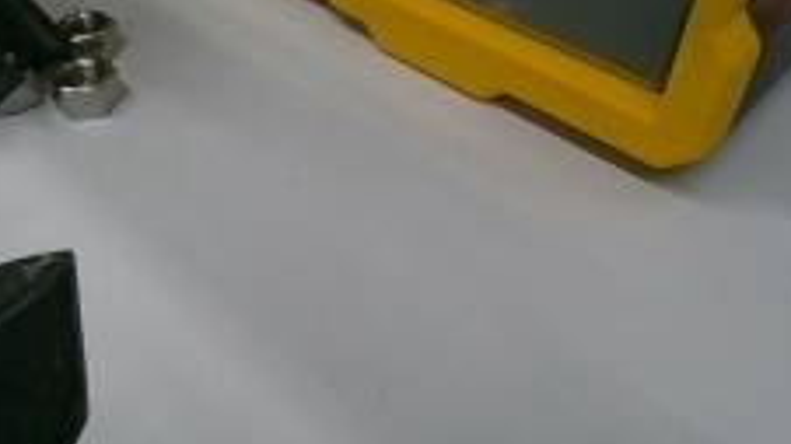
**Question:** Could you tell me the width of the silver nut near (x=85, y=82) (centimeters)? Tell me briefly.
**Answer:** Somewhere near 2cm.

